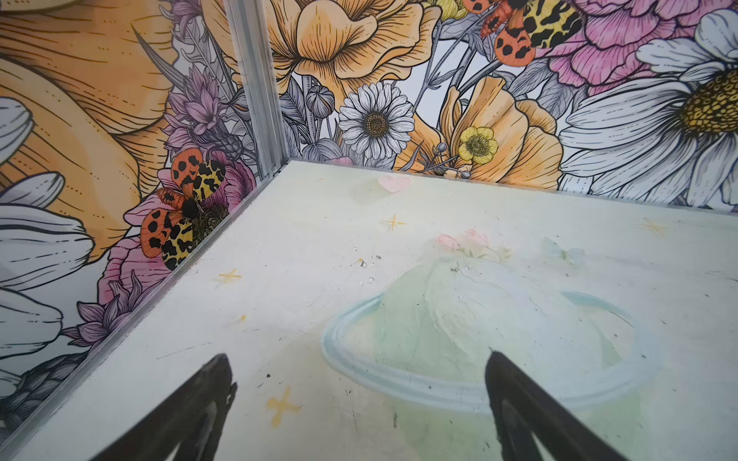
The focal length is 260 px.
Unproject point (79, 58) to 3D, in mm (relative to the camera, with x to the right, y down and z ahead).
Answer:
(-239, -130, 218)

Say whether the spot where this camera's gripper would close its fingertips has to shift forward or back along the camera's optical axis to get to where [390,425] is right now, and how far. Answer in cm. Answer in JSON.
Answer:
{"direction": "forward", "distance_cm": 8.0}

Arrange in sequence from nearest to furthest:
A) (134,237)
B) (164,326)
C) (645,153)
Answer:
1. (164,326)
2. (134,237)
3. (645,153)

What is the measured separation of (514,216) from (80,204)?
1.549 feet

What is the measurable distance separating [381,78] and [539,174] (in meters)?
0.29

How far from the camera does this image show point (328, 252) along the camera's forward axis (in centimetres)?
29.7

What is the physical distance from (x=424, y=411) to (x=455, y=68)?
1.269 feet

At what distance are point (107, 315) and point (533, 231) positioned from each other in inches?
19.30

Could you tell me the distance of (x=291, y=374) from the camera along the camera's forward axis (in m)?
0.20

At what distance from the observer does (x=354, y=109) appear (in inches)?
17.15

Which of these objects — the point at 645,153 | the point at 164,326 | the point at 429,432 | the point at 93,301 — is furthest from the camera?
the point at 645,153

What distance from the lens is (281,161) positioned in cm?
50.9

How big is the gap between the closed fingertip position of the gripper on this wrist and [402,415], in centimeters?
11.5

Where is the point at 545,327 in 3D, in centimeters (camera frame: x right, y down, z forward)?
(16.1, 8.6, 22.6)

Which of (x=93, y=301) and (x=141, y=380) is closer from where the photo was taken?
(x=141, y=380)

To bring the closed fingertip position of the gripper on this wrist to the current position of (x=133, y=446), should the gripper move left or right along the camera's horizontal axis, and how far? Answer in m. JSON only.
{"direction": "left", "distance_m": 0.049}

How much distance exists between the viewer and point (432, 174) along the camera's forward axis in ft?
1.51

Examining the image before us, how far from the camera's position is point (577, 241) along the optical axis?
1.013ft

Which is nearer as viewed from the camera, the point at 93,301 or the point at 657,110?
the point at 93,301

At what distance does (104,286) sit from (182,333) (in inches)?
4.59

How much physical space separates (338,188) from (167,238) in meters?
0.23

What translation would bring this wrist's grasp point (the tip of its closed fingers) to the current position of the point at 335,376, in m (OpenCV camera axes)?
(-0.019, 0.058, 0.103)

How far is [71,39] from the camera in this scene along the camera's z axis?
0.694ft

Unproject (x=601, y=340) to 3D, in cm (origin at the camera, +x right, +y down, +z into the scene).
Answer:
(20.3, 9.2, 21.8)

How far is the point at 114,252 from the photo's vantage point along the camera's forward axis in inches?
10.54

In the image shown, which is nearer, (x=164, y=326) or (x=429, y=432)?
(x=429, y=432)

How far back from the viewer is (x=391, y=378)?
196 mm
